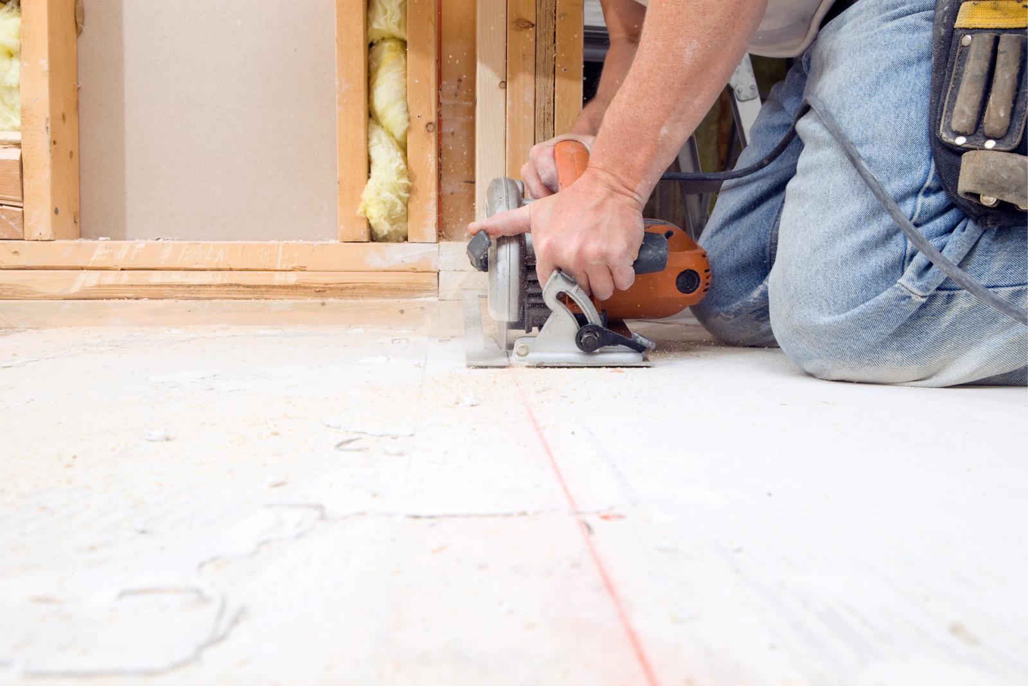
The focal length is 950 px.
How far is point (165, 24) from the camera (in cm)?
121.6
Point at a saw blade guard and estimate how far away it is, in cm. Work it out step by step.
Position in the image: (506, 255)
Endpoints: (505, 178), (507, 321)
Span in the image = √((507 − 505)² + (321 − 178)²) = 143 px
Actual span ≈ 13.5 cm
Distance from the camera = focal length × actual span ÷ span in the image = 950 × 13.5 ÷ 143 = 89.7 cm
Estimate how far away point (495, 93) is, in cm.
118.0
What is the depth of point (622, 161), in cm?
83.4
